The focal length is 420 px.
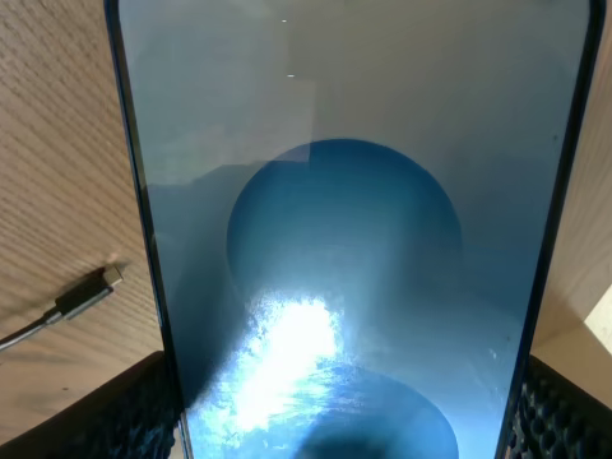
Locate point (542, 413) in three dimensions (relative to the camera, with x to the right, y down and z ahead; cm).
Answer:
(4.5, 3.5, 7.4)

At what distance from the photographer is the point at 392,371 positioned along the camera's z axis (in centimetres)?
8.4

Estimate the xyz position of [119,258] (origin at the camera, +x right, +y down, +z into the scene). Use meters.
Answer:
(-0.086, 0.013, 0.201)

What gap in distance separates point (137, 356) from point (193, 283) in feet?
0.725

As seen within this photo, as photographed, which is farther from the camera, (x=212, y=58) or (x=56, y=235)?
(x=56, y=235)

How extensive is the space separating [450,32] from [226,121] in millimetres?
38

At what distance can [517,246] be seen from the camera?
7.1cm

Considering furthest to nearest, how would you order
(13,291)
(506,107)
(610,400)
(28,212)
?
(610,400)
(13,291)
(28,212)
(506,107)

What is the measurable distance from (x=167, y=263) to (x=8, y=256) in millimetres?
136

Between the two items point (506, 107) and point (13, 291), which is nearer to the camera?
point (506, 107)

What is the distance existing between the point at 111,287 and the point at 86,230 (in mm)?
35

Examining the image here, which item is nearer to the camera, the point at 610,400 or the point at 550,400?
the point at 550,400

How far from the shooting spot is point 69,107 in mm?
141

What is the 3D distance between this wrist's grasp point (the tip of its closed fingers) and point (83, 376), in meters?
0.236

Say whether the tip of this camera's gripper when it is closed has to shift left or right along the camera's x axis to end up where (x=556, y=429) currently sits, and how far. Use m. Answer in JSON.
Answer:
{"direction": "right", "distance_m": 0.036}

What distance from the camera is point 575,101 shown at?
0.062 metres

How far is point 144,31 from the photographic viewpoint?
2.64 inches

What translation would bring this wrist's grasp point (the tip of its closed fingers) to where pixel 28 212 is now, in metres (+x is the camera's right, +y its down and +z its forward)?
(-0.112, -0.040, 0.071)

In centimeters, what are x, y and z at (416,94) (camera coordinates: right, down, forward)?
(1.8, -2.1, 6.5)

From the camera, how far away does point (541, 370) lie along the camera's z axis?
77 mm

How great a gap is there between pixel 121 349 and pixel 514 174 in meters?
0.258

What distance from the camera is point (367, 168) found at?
70 mm

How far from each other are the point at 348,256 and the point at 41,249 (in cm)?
15.7

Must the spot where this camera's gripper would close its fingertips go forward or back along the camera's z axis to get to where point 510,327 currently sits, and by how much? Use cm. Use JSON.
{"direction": "back", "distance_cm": 1.8}

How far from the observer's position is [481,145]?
66 millimetres

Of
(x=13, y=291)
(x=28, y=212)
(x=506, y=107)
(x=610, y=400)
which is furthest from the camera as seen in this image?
(x=610, y=400)

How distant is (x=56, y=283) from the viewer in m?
0.200
